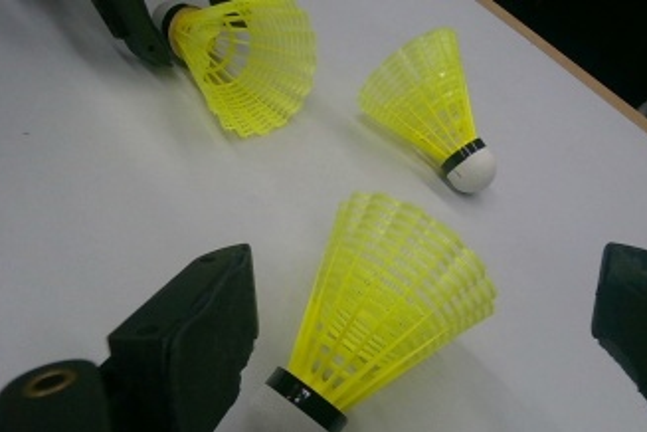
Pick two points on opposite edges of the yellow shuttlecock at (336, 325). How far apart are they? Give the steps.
Physical size ≈ 7.3 cm
Edges: (253, 396), (449, 230)
Apparent size = √((449 - 253)² + (396 - 230)²) = 257 px
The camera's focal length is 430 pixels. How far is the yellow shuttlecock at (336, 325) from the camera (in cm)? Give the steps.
Distance from the camera = focal length · physical size / apparent size = 430 · 7.3 / 257 = 12.2 cm
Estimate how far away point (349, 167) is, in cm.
22.3
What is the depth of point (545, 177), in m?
0.284
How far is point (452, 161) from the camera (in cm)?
22.8
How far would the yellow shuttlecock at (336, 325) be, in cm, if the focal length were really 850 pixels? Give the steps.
Distance from the camera = focal length · physical size / apparent size = 850 · 7.3 / 257 = 24.1 cm
